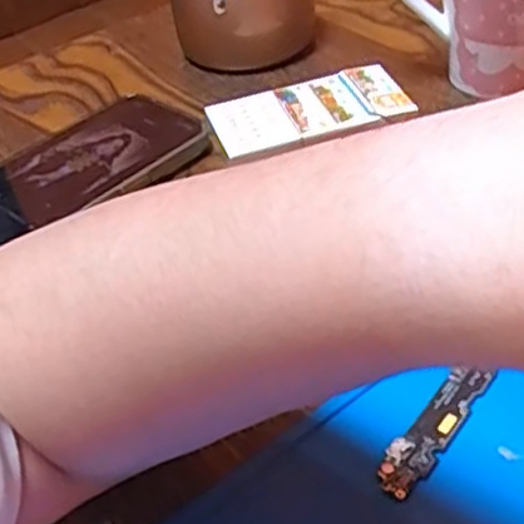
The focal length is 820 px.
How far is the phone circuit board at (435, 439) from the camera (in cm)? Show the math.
Edges: (474, 370), (385, 494)
True size ~ 5.3 cm
Size in the image = sqrt((474 - 385)**2 + (494 - 370)**2) = 153 px
Distance from the camera = focal length * true size / size in the image = 820 * 5.3 / 153 = 28.4 cm
